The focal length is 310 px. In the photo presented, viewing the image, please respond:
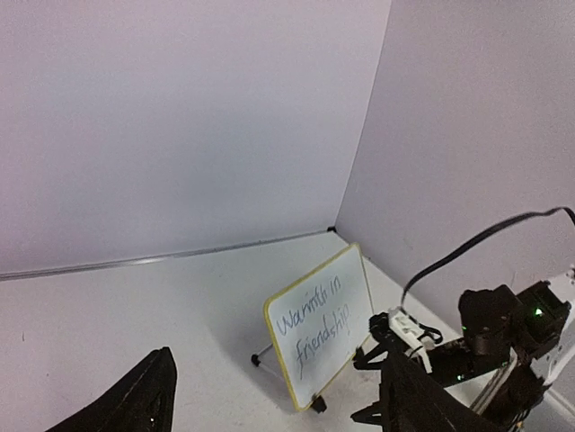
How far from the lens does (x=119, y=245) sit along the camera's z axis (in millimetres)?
715

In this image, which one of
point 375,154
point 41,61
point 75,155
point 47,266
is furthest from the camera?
point 375,154

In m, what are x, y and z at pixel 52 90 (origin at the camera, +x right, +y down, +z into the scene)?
(-0.468, -0.247, 0.477)

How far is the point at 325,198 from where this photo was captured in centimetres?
102.8

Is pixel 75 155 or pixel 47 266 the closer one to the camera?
pixel 75 155

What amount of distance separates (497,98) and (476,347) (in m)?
0.626

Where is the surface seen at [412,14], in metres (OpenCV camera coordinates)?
(0.401, -0.588, 0.733)

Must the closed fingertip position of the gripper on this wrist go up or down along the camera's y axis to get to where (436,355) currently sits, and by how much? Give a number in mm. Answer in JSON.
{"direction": "down", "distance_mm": 120}

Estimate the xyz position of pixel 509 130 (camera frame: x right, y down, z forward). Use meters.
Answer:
(0.549, -0.191, 0.570)

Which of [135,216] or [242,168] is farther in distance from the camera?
[242,168]

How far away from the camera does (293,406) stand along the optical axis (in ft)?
1.497

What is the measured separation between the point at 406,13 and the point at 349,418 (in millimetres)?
1051

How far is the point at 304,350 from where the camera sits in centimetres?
44.9

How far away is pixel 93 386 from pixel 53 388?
0.078m

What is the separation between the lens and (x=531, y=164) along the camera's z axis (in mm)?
536

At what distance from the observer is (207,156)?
742mm

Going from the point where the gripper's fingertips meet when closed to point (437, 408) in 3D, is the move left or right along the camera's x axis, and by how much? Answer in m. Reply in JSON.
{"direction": "right", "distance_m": 0.038}

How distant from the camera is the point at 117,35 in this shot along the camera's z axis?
0.498 metres

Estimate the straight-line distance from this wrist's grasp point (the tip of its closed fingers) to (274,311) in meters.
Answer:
0.332

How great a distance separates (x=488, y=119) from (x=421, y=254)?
0.420 metres

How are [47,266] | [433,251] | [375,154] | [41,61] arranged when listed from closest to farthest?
[41,61] → [47,266] → [433,251] → [375,154]

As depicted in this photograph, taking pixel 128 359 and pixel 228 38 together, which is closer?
pixel 128 359

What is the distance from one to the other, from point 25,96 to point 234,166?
0.546 m

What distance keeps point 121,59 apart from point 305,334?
0.634 meters

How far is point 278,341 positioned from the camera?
412 millimetres

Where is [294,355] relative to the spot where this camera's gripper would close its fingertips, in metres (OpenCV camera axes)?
(0.022, 0.169, 0.337)

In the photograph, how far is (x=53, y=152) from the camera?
53.2 cm
